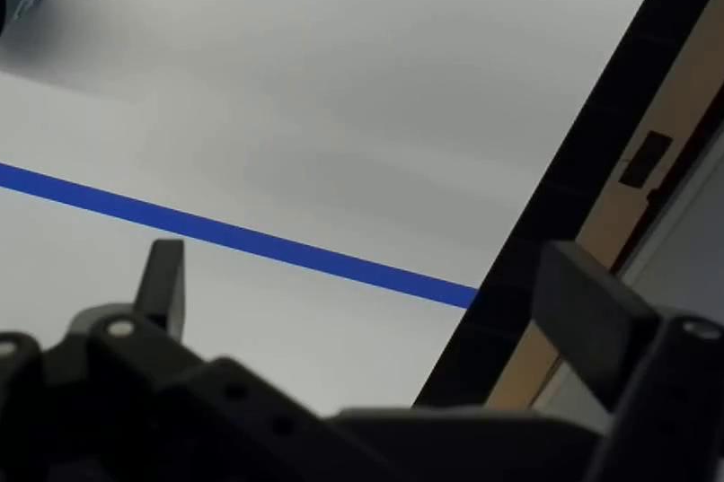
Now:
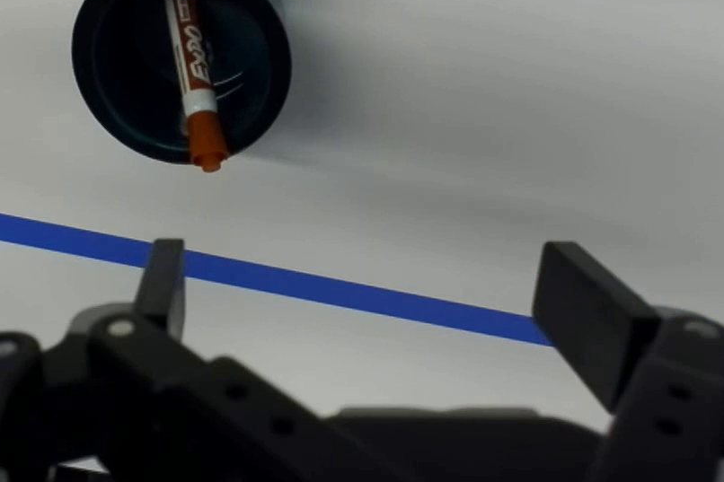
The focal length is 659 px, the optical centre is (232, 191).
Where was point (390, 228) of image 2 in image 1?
[161, 152]
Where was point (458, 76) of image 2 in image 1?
[199, 22]
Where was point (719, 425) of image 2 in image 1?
on the gripper
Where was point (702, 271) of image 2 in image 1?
[424, 207]
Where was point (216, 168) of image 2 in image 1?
out of view
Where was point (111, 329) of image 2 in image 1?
on the gripper
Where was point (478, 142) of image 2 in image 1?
[222, 80]
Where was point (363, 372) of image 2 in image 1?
hidden
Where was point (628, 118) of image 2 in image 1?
[342, 67]
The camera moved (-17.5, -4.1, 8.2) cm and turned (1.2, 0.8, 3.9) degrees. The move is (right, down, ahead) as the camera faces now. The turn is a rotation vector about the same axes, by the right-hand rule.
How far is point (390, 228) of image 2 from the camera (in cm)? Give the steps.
In image 1: (161, 152)
Lens distortion: small
Without the rotation = (161, 152) rotated by (-1.2, -0.8, -3.9) degrees = (150, 171)
Parallax in x = 150 − 390 = -240 px
Pixels from centre = 150 − 232 = -82 px
Depth = (focal length × move right − pixels from centre × move ahead) ÷ parallax = (659 × (-17.5) − (-82) × 8.2) ÷ (-240) = (-11532.5 − (-672.4)) ÷ (-240) = -10860.1 ÷ (-240) = 45.3 cm
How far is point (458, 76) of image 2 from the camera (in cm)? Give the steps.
In image 1: (199, 22)
Lens distortion: small
Without the rotation = (199, 22) rotated by (-1.2, -0.8, -3.9) degrees = (179, 39)
Parallax in x = 179 − 458 = -279 px
Pixels from centre = 179 − 232 = -53 px
Depth = (focal length × move right − pixels from centre × move ahead) ÷ parallax = (659 × (-17.5) − (-53) × 8.2) ÷ (-279) = (-11532.5 − (-434.6)) ÷ (-279) = -11097.9 ÷ (-279) = 39.8 cm
